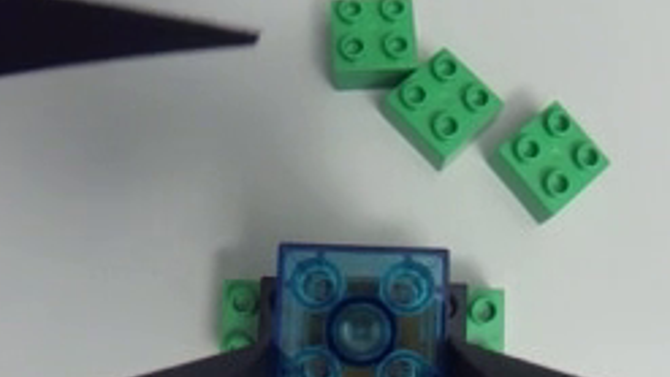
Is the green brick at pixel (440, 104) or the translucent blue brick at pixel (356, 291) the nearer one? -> The translucent blue brick is nearer.
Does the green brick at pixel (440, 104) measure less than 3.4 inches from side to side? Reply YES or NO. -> YES
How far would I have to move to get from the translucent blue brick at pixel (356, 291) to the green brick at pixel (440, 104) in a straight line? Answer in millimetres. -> Looks like 124 millimetres.
